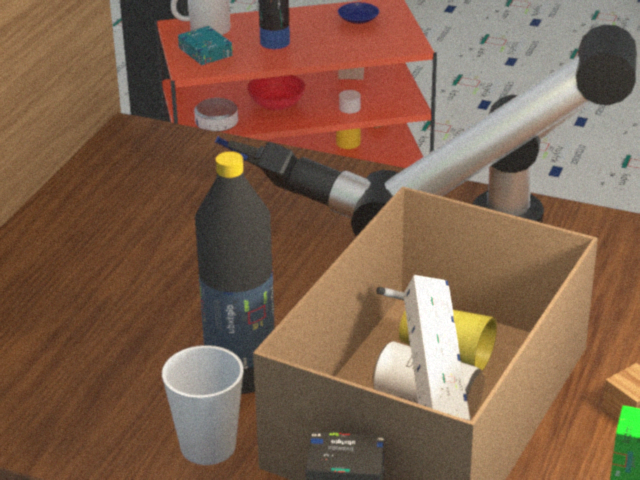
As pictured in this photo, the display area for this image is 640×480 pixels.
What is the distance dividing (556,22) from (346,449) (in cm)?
321.7

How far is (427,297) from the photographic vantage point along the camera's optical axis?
181.9 cm

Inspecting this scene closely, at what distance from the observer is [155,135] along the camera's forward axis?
93.42 inches

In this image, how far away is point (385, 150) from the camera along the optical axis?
125.00 inches

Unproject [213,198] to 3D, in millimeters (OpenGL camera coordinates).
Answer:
(-122, 47, -1724)

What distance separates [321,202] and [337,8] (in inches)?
43.32

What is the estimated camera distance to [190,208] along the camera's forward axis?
7.212 feet

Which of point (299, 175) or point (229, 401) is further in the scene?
point (299, 175)

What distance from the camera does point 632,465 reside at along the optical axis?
59.49 inches

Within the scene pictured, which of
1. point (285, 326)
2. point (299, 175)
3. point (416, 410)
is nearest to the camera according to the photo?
point (416, 410)

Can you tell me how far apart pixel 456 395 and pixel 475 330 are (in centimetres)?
13.0

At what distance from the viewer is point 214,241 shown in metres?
1.73

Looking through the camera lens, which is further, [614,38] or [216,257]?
[614,38]

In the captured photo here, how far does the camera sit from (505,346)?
1.92 m

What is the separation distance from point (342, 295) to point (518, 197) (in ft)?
1.26

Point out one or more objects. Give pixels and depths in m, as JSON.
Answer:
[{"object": "bottle", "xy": [235, 265], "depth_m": 1.743}, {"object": "block", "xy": [622, 392], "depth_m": 1.770}]

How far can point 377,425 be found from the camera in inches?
63.49

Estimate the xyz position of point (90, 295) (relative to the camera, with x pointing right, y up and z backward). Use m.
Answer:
(-0.308, -0.074, -2.025)
